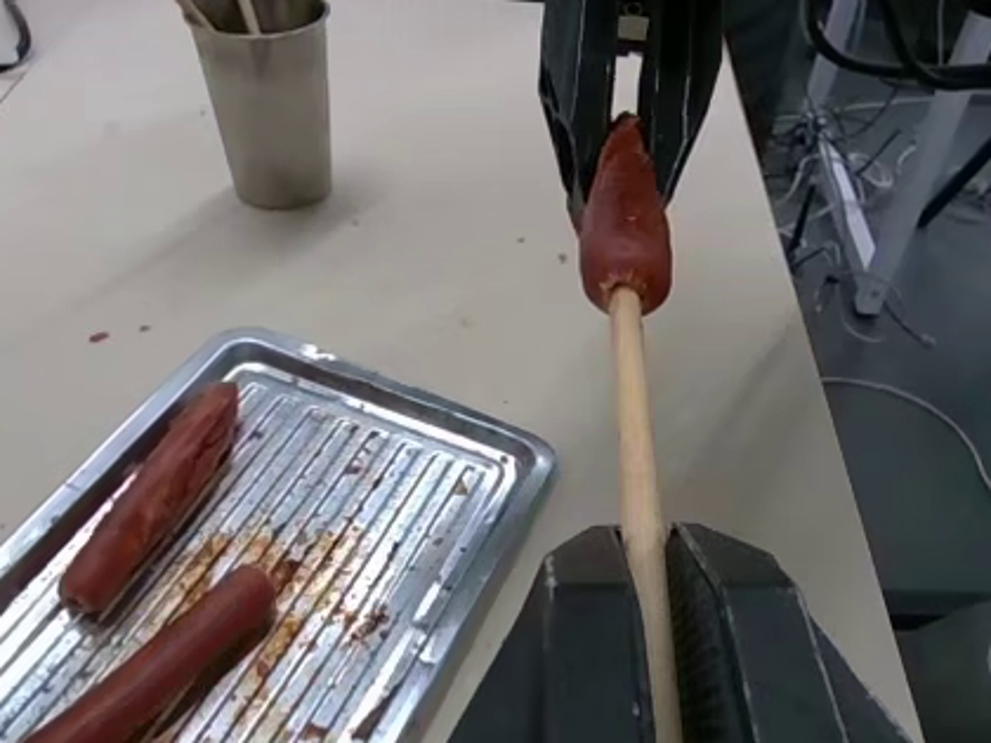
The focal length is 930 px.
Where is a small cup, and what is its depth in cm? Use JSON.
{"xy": [267, 81], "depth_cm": 39.5}
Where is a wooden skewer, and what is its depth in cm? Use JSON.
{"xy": [246, 3], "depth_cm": 39.8}
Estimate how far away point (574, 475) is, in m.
0.328
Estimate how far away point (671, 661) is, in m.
0.085
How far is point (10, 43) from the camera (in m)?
0.524
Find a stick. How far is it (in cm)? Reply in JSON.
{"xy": [635, 423], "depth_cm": 12.0}
